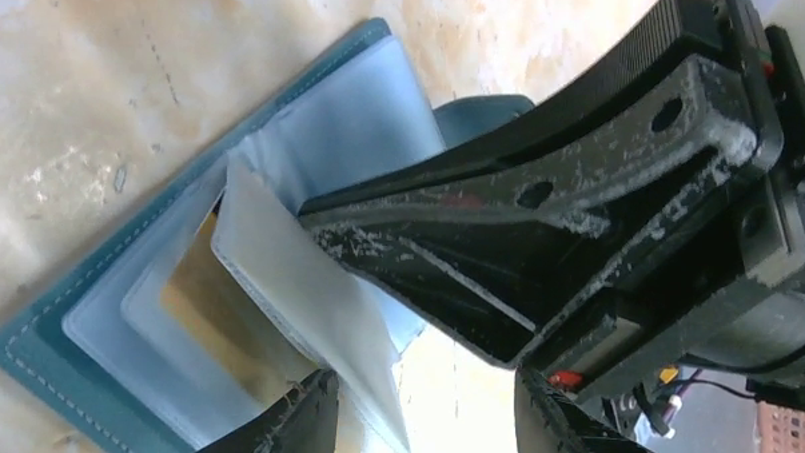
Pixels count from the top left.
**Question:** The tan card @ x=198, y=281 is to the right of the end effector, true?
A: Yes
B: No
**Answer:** B: No

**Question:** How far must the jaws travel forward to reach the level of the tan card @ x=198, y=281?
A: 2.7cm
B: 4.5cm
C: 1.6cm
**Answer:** A: 2.7cm

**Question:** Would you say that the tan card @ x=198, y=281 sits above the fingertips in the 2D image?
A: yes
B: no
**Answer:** A: yes

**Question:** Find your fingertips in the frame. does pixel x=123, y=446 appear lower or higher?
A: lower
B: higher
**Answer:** A: lower

